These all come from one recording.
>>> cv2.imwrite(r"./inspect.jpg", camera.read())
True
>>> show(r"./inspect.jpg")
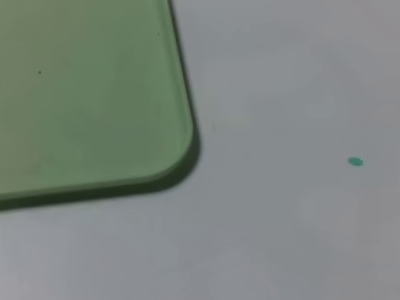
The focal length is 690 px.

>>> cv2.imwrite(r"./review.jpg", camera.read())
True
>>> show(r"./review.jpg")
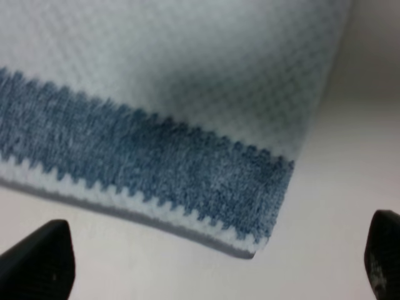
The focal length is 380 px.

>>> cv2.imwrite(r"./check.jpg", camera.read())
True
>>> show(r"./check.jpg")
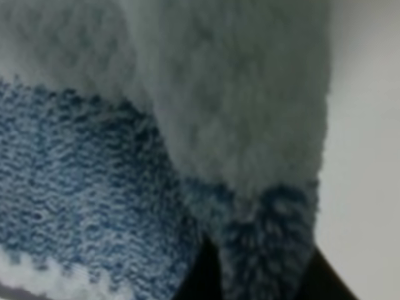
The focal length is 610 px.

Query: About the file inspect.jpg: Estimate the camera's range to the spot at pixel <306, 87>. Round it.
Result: About 43 cm
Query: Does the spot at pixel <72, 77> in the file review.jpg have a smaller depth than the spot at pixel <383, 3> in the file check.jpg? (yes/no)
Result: No
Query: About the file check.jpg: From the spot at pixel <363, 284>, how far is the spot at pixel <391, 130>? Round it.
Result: About 6 cm
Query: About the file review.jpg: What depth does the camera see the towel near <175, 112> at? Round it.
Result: About 21 cm
